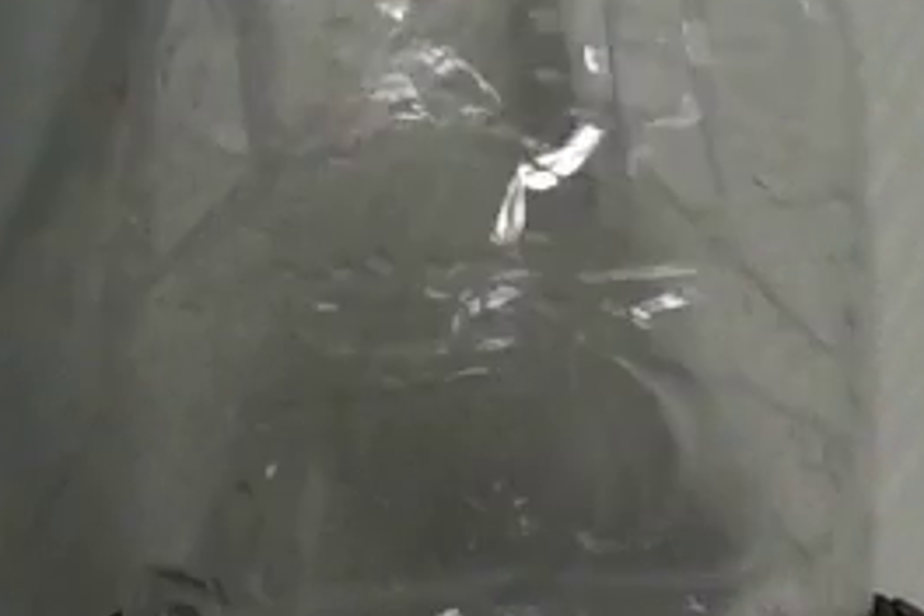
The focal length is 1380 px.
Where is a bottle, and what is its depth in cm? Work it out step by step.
Pixel: (495, 610)
Opposite edges: (166, 451), (869, 451)
Span in the image = 869 − 166 = 703 px
Physical span ≈ 8.2 cm
Depth = focal length × physical span ÷ span in the image = 1380 × 8.2 ÷ 703 = 16.1 cm
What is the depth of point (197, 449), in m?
0.139
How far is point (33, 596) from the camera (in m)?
0.146
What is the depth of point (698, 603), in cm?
15.4
